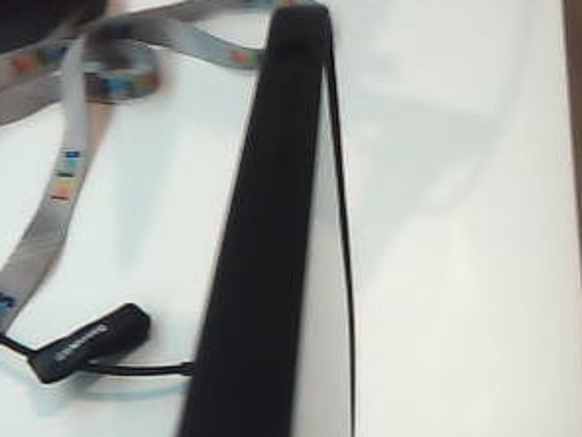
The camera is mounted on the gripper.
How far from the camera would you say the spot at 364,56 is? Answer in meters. It's 0.457 meters away.
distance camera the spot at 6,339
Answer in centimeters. About 35.4 centimeters from the camera.
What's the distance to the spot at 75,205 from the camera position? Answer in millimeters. Approximately 406 millimeters.
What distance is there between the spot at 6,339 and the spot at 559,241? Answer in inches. My estimate is 9.2 inches.
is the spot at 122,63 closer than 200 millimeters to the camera No
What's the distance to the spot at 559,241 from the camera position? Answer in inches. Its depth is about 15.4 inches.
